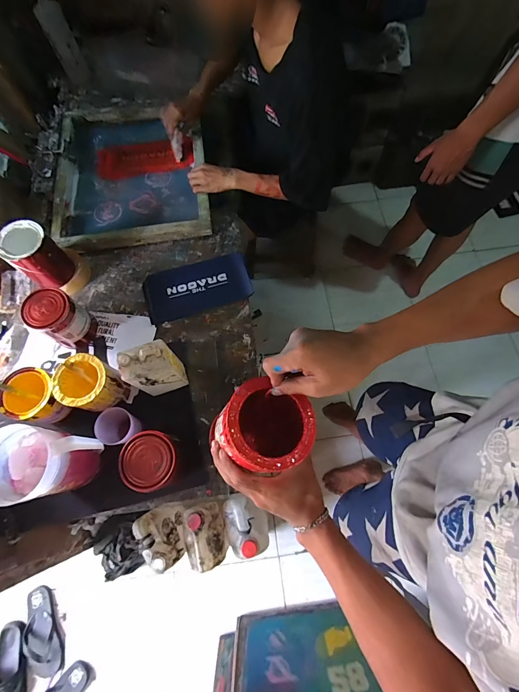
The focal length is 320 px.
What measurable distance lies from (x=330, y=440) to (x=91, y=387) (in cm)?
100.8

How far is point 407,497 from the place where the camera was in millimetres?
494

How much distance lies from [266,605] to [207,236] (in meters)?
1.360

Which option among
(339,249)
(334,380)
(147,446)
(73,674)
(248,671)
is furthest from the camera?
(339,249)

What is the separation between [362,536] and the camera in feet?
2.106

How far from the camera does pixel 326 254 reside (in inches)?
64.56

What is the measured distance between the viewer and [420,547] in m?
0.470

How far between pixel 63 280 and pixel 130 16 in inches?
44.52

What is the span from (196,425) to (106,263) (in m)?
0.557

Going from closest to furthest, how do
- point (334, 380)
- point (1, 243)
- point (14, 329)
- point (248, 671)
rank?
point (334, 380) → point (1, 243) → point (14, 329) → point (248, 671)

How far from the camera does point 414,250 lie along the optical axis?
163.6 centimetres

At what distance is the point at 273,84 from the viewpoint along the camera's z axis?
3.279ft

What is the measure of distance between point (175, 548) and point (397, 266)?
1.518 metres

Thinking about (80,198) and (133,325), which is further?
(80,198)

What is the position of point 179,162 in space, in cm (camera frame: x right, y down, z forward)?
(-26.9, -61.8, 108.2)

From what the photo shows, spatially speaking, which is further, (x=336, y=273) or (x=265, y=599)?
(x=336, y=273)

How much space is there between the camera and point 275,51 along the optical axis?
773mm

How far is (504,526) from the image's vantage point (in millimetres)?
246

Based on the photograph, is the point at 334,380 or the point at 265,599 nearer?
the point at 334,380

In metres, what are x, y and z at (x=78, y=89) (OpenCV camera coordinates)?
(-0.680, -0.964, 1.211)

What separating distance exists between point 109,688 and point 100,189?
171.1cm

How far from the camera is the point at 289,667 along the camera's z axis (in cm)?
96.6

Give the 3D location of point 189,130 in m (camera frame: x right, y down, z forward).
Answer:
(-0.228, -0.705, 1.051)
